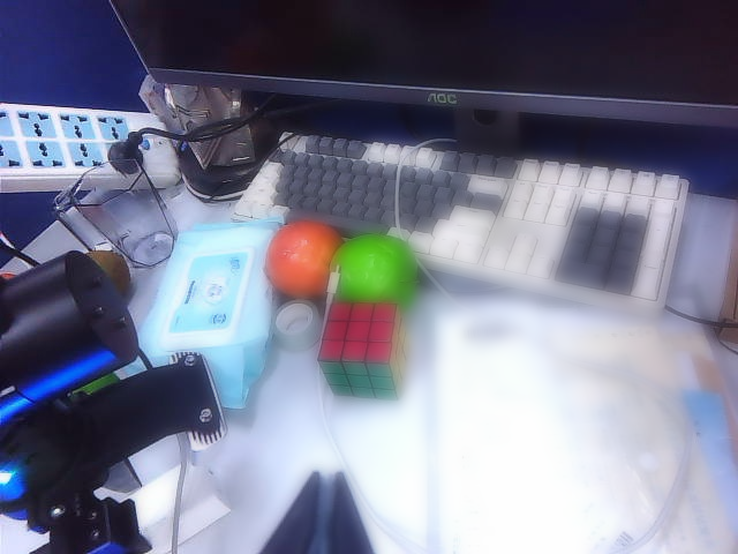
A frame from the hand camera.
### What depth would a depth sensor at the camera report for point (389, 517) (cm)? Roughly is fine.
38 cm

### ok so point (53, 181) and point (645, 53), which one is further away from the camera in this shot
Point (53, 181)

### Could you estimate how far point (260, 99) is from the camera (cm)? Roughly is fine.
60 cm

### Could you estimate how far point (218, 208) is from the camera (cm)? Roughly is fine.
66 cm

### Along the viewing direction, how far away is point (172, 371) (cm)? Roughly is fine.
33 cm

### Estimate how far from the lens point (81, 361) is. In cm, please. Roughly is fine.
25 cm

